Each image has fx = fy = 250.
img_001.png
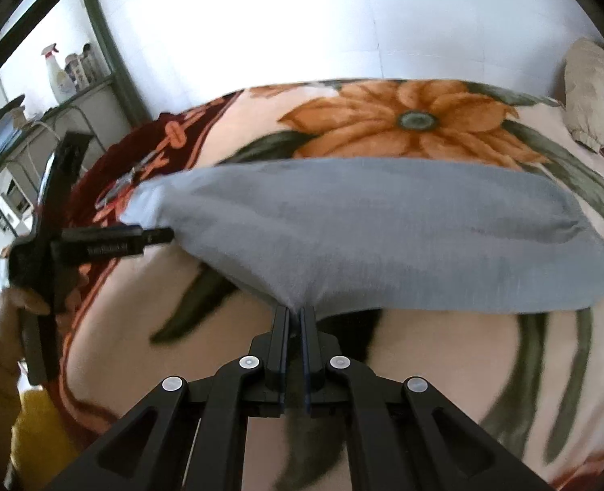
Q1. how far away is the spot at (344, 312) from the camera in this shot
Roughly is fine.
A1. 15 centimeters

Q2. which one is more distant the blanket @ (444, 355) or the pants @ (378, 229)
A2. the pants

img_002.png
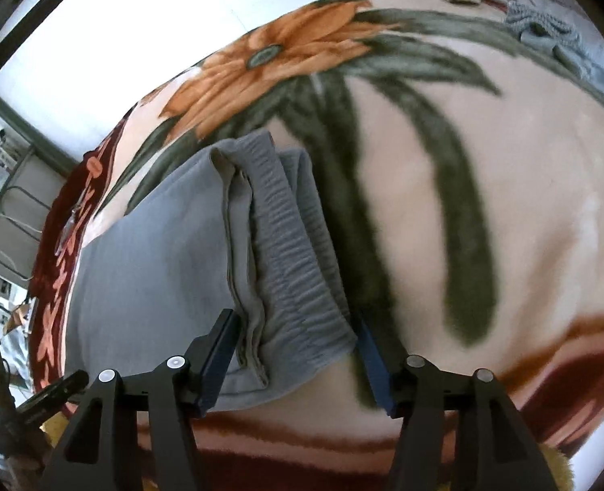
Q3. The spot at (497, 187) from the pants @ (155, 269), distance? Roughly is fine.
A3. 22 centimeters

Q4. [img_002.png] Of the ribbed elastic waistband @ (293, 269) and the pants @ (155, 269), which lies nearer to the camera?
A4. the ribbed elastic waistband

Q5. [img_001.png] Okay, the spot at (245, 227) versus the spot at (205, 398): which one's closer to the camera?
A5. the spot at (205, 398)

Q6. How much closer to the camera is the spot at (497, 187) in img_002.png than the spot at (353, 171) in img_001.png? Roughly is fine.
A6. 16 centimeters

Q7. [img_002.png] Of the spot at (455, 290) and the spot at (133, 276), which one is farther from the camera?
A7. the spot at (133, 276)

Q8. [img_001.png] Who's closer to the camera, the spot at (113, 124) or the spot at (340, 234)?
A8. the spot at (340, 234)

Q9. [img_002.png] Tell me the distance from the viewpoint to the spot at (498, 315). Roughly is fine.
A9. 9 centimeters

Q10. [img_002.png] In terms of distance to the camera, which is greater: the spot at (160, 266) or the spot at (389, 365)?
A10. the spot at (160, 266)

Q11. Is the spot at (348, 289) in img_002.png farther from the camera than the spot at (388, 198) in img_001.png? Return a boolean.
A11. false

